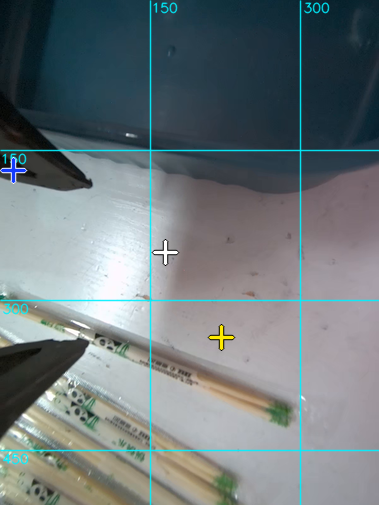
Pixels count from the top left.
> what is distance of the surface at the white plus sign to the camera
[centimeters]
13.3
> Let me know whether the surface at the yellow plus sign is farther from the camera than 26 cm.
no
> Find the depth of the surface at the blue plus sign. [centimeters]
8.7
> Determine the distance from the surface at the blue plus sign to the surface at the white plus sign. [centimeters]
7.7
